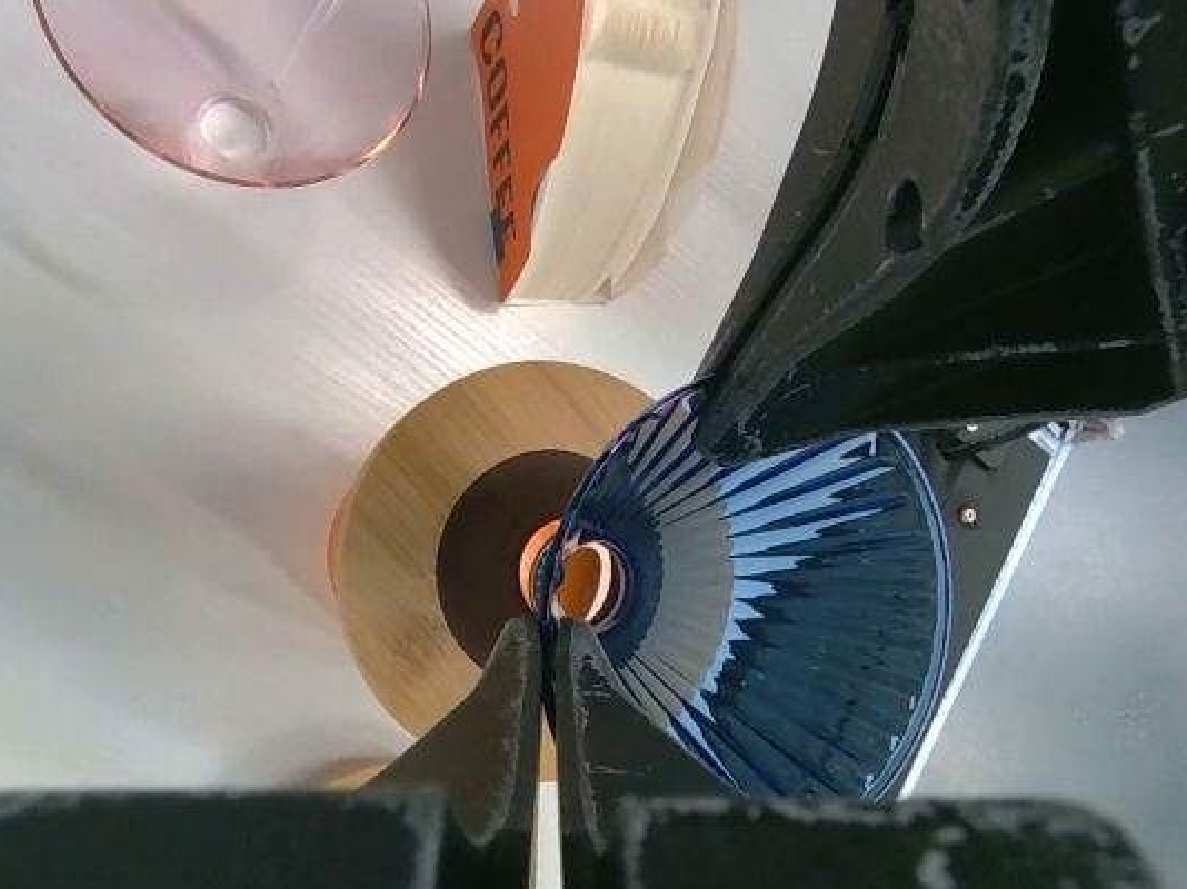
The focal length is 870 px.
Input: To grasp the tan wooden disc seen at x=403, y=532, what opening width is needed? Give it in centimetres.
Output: roughly 4.8 cm
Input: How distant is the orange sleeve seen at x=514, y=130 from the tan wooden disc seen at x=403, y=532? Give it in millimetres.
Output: About 203 mm apart.
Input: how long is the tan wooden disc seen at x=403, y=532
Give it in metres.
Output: Probably 0.102 m.
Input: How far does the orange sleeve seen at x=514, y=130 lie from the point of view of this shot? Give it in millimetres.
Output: Roughly 352 mm.
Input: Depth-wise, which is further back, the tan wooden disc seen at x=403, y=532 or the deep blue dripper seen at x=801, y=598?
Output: The tan wooden disc, by depth.
